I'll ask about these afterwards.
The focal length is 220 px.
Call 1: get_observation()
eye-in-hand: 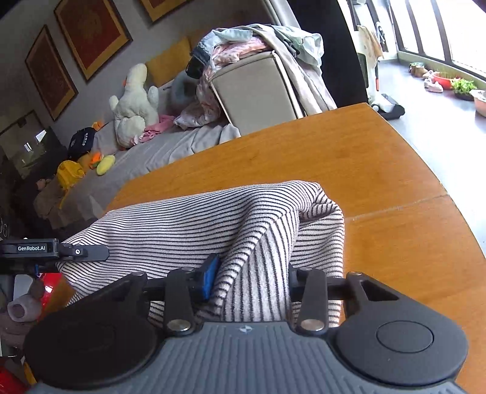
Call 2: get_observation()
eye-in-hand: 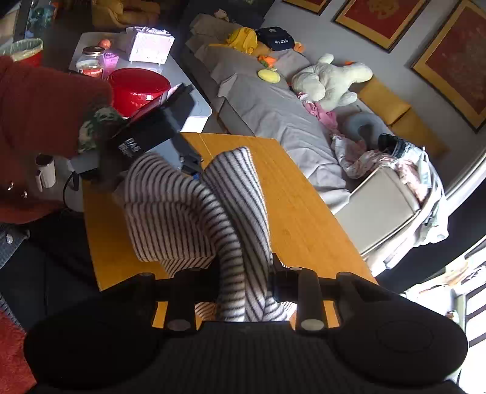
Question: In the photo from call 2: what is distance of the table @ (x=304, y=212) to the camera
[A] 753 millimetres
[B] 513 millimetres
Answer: B

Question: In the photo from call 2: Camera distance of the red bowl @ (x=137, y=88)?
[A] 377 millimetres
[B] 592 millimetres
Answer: B

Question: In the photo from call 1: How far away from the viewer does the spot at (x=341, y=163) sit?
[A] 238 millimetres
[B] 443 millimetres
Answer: A

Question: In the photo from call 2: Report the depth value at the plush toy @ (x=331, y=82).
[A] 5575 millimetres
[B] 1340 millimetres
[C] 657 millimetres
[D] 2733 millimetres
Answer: B

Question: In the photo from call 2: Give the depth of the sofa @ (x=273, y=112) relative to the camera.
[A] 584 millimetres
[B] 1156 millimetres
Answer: B

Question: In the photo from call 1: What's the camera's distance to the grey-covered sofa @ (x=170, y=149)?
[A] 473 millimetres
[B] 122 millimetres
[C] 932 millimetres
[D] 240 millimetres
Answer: C

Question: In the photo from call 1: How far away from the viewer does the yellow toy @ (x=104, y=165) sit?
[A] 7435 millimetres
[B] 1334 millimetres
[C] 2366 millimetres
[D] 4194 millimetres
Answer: B

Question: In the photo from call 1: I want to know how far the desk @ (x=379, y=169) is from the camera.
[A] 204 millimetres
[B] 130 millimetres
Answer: A

